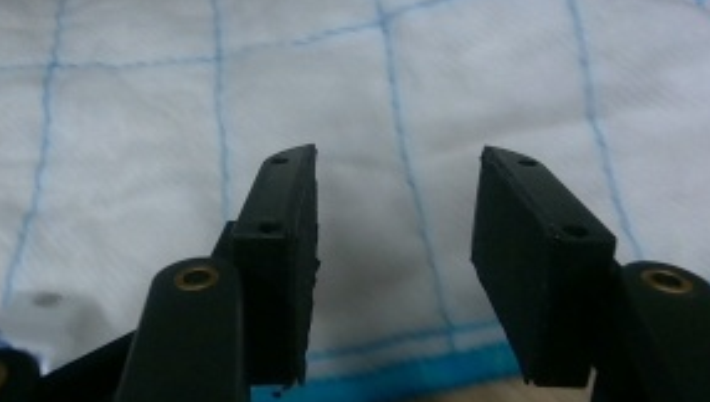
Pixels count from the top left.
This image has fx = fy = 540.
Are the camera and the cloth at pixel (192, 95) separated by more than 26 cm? No
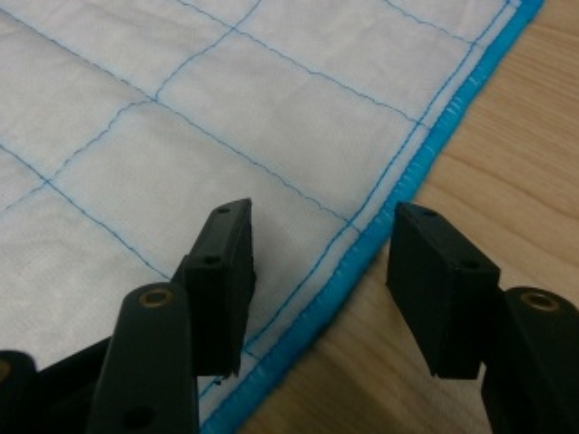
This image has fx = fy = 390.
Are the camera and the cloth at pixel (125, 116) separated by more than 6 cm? Yes
